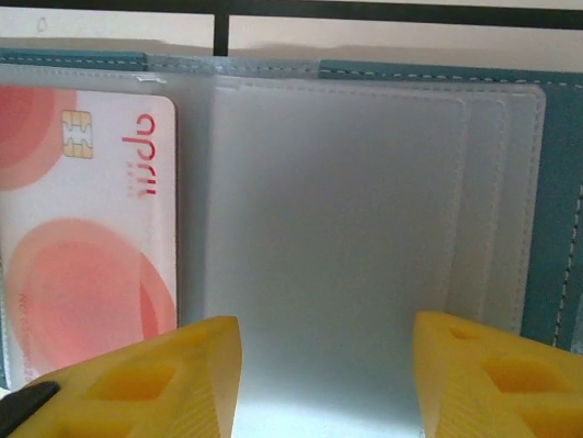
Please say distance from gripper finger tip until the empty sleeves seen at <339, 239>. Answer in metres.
0.022 metres
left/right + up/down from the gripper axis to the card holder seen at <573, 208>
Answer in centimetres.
5.3 centimetres right / 2.6 centimetres up
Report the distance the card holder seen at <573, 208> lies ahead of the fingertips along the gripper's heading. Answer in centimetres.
1.1 centimetres
